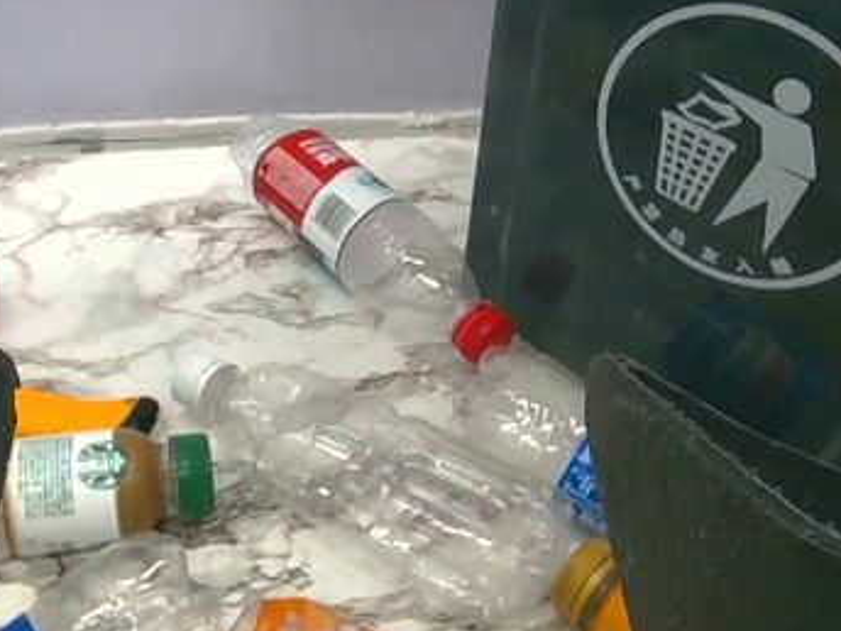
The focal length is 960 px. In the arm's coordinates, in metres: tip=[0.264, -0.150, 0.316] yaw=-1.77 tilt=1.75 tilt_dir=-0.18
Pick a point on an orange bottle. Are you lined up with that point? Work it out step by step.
Orange bottle: at (587, 593)
Where the gripper would land if lowered straight down: below the picture
Offset right in the picture ≈ 0.137 m
Offset up in the picture ≈ 0.126 m
Picture right, in the arm's axes = (cos(yaw), sin(yaw)) = (cos(-1.77), sin(-1.77)) = (-0.198, -0.980)
Picture up, in the arm's axes = (-sin(yaw), cos(yaw)) = (0.980, -0.198)
Move = offset right × picture right + offset up × picture up = 0.137 × (-0.198, -0.980) + 0.126 × (0.980, -0.198) = (0.096, -0.159) m
Goal = tip + move = (0.264, -0.150) + (0.096, -0.159) = (0.360, -0.309) m
Distance to move = √(0.096² + (-0.159)²) = 0.186 m
Lined up (within 0.02 m)? 0.186 ≥ 0.02, so no
